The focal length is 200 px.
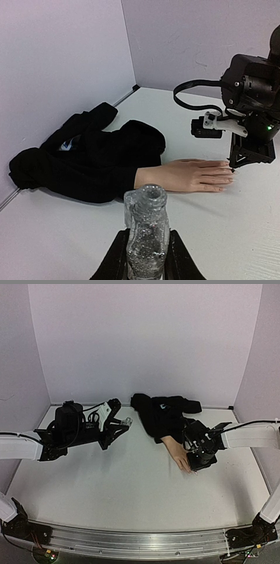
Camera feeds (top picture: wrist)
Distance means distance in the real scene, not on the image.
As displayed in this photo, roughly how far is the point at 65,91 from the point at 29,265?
1.592ft

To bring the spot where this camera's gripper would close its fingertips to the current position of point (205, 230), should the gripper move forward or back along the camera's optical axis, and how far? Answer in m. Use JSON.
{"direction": "forward", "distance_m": 0.220}

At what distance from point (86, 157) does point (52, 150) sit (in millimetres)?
132

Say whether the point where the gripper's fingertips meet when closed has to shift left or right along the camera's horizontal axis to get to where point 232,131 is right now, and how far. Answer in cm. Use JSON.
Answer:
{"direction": "right", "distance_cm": 14.1}

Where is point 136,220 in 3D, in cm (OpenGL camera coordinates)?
(-0.2, -3.5, -8.0)

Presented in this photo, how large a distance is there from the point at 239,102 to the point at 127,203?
187mm

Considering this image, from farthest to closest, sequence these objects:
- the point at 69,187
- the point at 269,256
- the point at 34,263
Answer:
the point at 69,187 → the point at 34,263 → the point at 269,256

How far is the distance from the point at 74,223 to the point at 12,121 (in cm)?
31.0

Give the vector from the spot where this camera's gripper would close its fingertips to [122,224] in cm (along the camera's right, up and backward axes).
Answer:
(-4.0, -11.2, -26.0)

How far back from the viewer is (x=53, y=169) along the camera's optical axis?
43.0cm

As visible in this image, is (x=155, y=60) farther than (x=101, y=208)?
Yes

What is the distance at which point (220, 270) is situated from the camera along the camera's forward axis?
25.1 centimetres

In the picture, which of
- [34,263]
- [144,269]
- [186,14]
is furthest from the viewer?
[186,14]

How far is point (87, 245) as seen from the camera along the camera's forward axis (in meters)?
0.330

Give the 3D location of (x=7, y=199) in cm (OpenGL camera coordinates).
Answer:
(-37.2, -16.6, -45.8)

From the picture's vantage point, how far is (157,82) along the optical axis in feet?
2.631

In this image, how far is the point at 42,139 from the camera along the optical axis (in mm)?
548

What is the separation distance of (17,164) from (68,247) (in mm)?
227

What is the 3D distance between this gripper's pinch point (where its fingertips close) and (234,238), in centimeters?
27.6

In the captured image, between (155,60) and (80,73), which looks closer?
(80,73)

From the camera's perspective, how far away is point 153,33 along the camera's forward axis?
672 mm

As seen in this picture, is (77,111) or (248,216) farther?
(77,111)

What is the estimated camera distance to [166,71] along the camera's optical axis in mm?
747

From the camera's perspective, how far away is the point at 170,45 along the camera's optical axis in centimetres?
66.9

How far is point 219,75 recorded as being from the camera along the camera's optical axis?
63.4cm

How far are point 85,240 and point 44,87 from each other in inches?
16.42

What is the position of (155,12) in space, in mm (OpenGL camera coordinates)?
(51, 458, -613)
